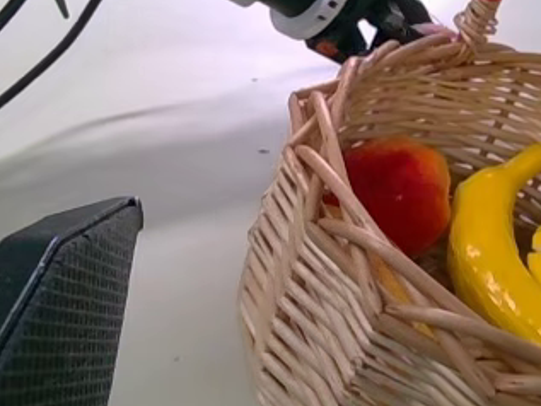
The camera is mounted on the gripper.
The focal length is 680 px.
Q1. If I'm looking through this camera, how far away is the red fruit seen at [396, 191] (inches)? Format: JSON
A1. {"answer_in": 10.8}

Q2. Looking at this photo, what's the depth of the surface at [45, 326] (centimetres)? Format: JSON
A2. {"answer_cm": 7.0}

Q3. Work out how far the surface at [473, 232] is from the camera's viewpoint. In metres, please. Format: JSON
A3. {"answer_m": 0.283}

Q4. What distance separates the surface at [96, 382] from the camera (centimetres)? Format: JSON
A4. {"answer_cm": 8.3}

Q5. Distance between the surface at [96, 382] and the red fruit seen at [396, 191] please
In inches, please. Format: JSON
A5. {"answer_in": 8.1}

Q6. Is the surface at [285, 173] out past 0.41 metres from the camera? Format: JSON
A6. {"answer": false}

